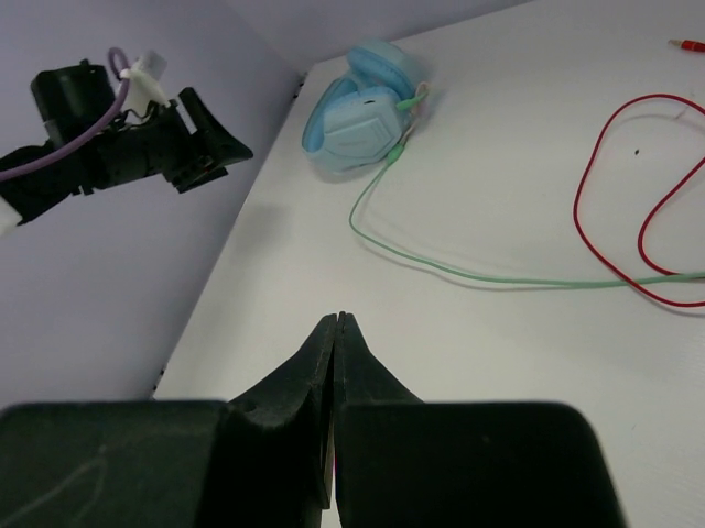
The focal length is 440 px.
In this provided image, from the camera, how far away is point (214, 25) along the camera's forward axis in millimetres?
787

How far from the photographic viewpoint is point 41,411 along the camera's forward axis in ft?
0.110

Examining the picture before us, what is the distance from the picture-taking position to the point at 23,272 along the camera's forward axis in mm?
662

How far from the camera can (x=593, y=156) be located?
39.8cm

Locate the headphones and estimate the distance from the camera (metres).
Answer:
(365, 110), 0.532 metres

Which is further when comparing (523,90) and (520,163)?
(523,90)

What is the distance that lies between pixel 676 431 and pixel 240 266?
61.5 cm

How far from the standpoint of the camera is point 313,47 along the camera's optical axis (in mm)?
823

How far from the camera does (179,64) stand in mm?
758

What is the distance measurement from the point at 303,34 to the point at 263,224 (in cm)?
36.8

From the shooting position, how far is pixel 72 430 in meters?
0.032

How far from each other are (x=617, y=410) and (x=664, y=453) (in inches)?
1.43

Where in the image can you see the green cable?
(485, 278)

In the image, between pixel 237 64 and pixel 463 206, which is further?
pixel 237 64

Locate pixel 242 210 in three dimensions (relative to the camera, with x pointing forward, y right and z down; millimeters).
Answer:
(811, -208, -106)

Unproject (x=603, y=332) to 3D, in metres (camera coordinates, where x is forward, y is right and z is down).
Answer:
(0.338, 0.194, 0.051)

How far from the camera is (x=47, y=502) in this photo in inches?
1.15

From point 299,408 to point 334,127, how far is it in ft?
1.732

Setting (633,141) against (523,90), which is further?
(523,90)
